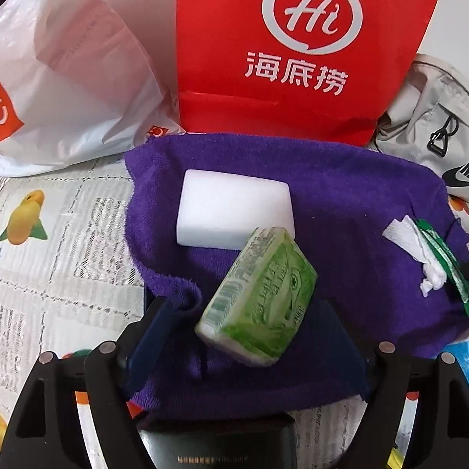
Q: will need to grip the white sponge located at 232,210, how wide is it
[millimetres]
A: roughly 55 millimetres
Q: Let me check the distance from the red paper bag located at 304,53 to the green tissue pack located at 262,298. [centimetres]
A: roughly 20.1 centimetres
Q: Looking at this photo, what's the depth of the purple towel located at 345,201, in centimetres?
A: roughly 22.1 centimetres
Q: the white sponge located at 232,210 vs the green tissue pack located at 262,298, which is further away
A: the white sponge
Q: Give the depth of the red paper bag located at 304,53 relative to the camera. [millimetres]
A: roughly 154 millimetres
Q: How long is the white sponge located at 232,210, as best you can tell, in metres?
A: roughly 0.079 metres
